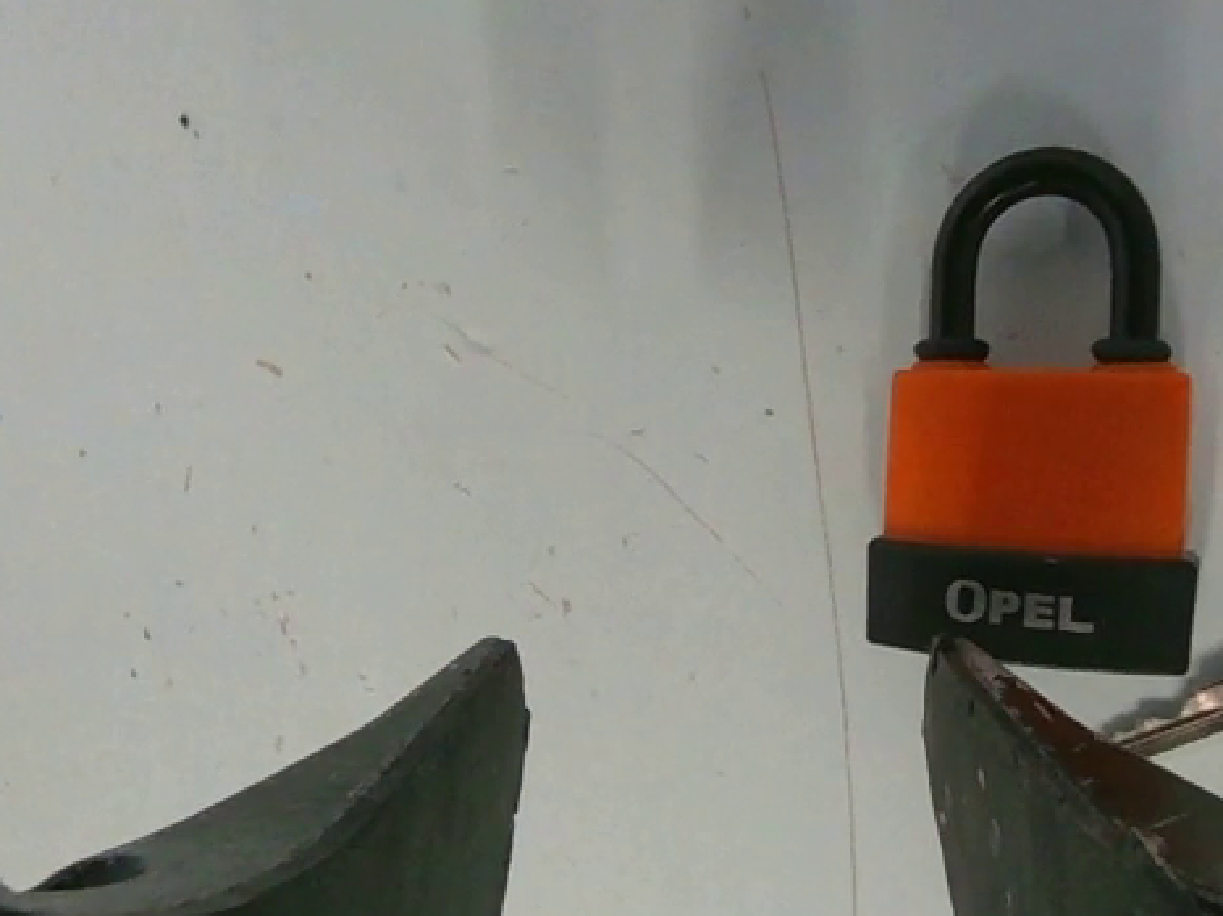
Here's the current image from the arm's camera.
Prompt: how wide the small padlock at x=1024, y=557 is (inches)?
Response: 1.6

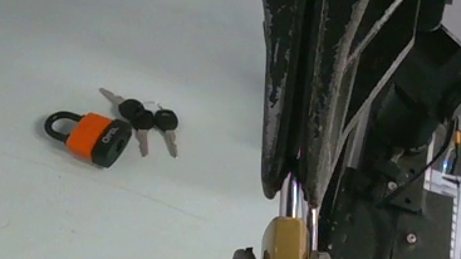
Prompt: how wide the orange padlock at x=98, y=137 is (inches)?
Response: 1.7

